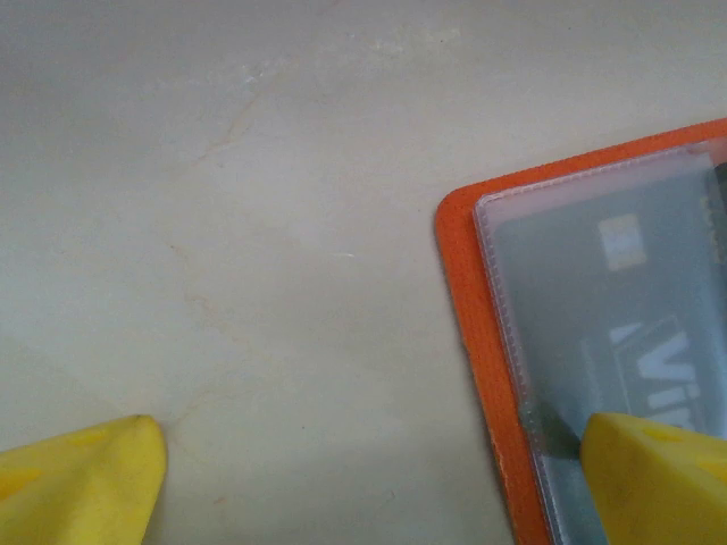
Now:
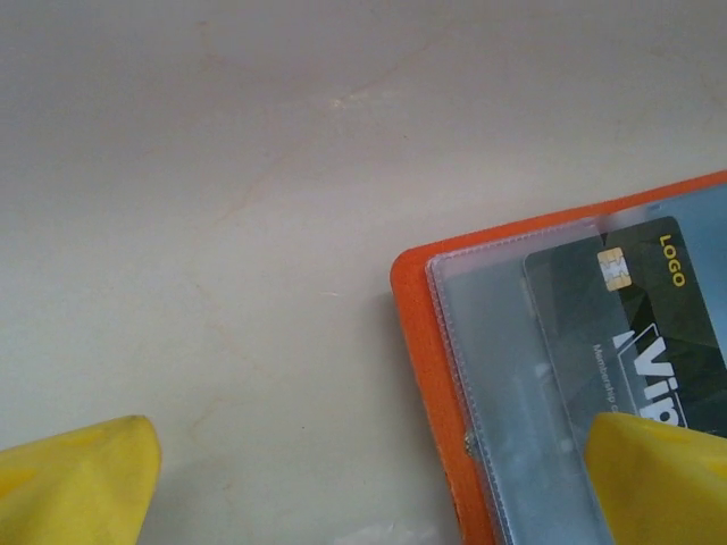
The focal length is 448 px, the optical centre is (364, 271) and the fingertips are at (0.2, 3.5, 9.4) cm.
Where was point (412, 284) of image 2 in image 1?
[459, 230]
